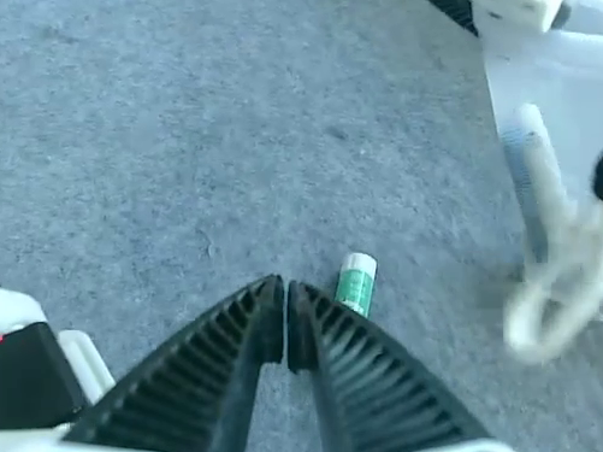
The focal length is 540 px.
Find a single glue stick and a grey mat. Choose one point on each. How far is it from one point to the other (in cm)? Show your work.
Single glue stick: pixel (355, 282), depth ≈ 29.0 cm
Grey mat: pixel (167, 138), depth ≈ 37.4 cm
Gap across the image ≈ 15.1 cm
Depth gap = 37.4 - 29.0 = 8.4 cm
Total distance = sqrt(gap across the image^2 + depth gap^2) = sqrt(15.1^2 + 8.4^2) = 17.3 cm
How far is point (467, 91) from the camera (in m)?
0.45
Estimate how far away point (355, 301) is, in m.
0.28
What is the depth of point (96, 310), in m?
0.28
